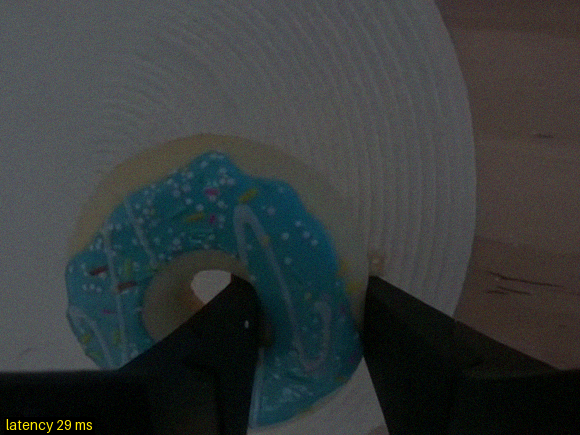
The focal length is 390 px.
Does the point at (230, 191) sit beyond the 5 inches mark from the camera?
No.
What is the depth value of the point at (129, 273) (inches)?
3.5 inches.
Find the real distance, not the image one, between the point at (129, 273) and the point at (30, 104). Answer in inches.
7.3 inches.
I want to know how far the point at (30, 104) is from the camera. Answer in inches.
8.5 inches.
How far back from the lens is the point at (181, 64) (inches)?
7.6 inches.
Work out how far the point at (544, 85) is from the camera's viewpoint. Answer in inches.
6.4 inches.
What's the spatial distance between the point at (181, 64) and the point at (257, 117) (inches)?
1.9 inches.
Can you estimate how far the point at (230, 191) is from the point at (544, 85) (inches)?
5.8 inches.
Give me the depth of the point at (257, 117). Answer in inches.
7.4 inches.
